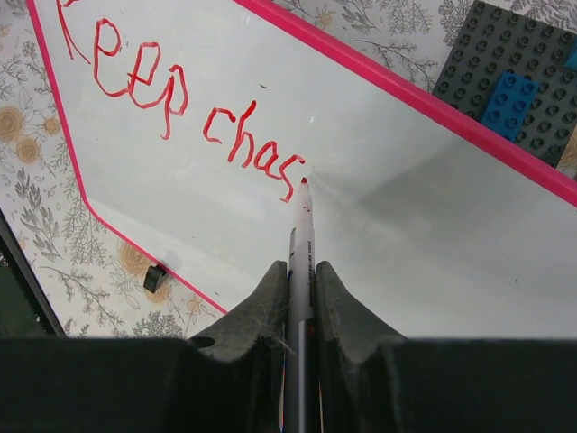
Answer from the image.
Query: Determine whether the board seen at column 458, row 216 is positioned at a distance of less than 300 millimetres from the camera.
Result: yes
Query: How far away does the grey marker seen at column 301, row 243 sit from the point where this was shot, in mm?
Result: Somewhere near 151 millimetres.
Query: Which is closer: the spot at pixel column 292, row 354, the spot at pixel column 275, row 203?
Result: That would be the spot at pixel column 292, row 354.
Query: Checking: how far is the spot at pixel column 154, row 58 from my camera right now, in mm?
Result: 207 millimetres, roughly.
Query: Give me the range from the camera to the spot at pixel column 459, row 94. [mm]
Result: About 353 millimetres from the camera.
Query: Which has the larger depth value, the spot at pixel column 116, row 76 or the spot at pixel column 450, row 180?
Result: Looks like the spot at pixel column 116, row 76.
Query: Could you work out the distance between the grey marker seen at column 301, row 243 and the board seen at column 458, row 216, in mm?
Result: Around 70 millimetres, point to point.
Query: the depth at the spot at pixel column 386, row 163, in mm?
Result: 168 millimetres, roughly.
